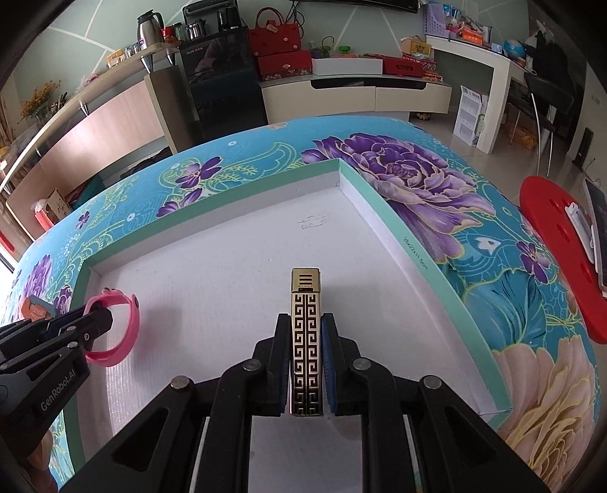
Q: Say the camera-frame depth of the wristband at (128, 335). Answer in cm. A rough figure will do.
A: 13 centimeters.
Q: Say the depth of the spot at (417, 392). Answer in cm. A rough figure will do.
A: 6 centimeters.
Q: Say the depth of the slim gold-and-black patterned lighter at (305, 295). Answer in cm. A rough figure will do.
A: 12 centimeters.
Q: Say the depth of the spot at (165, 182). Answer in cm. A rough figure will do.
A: 27 centimeters.
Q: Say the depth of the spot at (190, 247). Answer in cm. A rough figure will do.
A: 19 centimeters.
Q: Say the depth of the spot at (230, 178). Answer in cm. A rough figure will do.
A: 25 centimeters.
